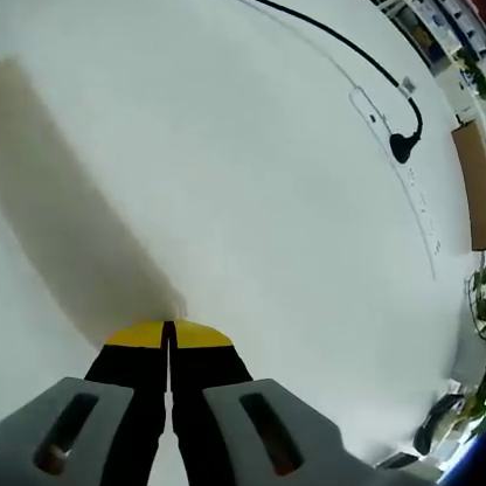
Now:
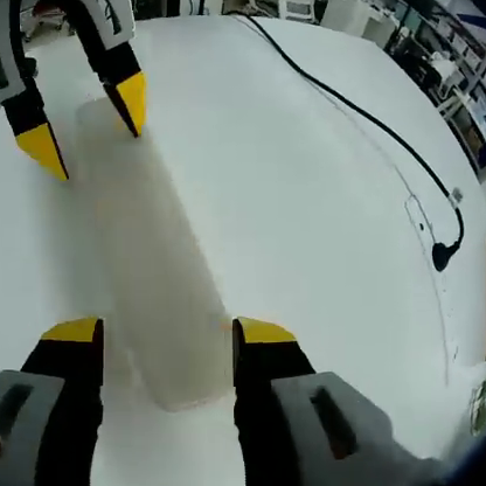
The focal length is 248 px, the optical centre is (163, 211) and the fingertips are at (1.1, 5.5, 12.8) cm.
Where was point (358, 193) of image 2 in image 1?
[295, 95]
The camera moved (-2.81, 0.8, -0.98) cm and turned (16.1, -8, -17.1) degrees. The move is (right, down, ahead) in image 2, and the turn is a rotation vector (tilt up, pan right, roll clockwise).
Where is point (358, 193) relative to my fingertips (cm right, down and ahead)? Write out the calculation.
Same point in image 1: (295, 95)
Lens distortion: too large to triangulate
Depth by eye ≈ 19.1 cm
Right of the camera ≈ 19.4 cm
Down from the camera ≈ -1.8 cm
From the fingertips = (right, down, depth) - fingertips = (19.4, -1.8, 19.1) - (1.1, 5.5, 12.8) = (18.3, -7.3, 6.3) cm
Between the fingers? no
